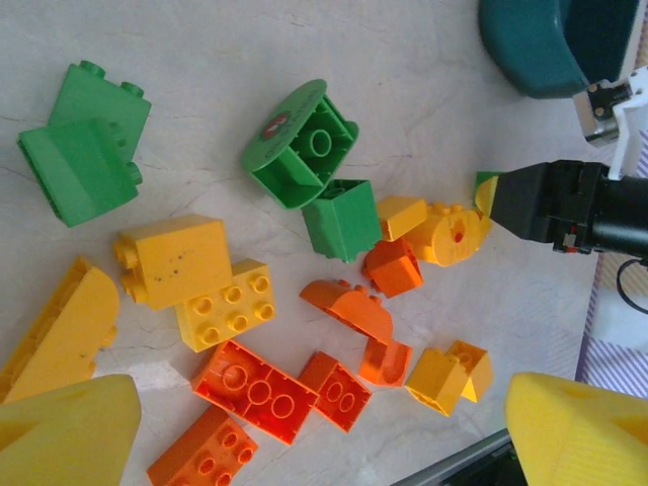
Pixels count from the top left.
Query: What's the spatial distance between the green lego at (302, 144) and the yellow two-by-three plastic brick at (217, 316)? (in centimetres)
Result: roughly 9.5 centimetres
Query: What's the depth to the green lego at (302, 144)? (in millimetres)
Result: Maybe 195 millimetres.
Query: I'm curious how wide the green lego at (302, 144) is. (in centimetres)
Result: Just about 5.3 centimetres.
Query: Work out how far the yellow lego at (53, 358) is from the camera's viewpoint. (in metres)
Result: Looks like 0.145 metres.
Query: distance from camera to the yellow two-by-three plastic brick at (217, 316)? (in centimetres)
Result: Looks like 19.7 centimetres.
